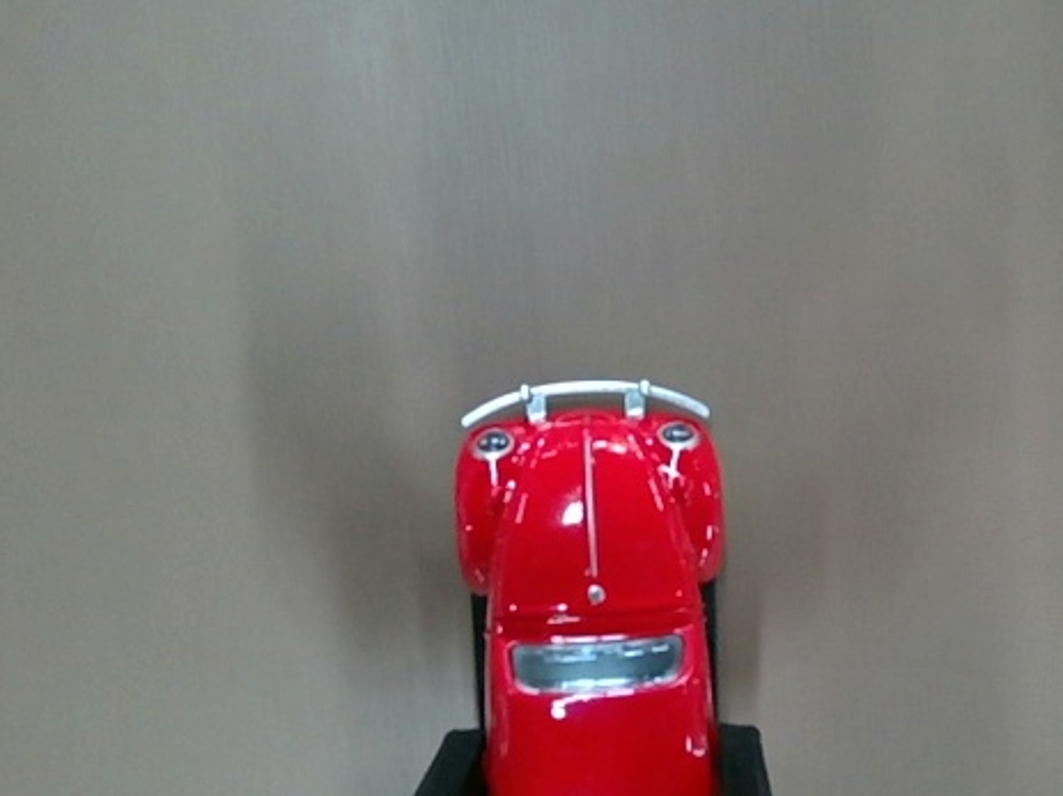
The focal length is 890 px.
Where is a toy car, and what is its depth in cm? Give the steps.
Pixel: (593, 498)
Opposite edges: (479, 682), (713, 680)
Size in the image = √((713 − 479)² + (682 − 680)²) = 234 px
Real size ≈ 3.5 cm
Distance from the camera = focal length × real size / size in the image = 890 × 3.5 / 234 = 13.3 cm
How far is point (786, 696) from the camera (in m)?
0.170
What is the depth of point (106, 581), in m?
0.157
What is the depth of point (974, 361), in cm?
16.7
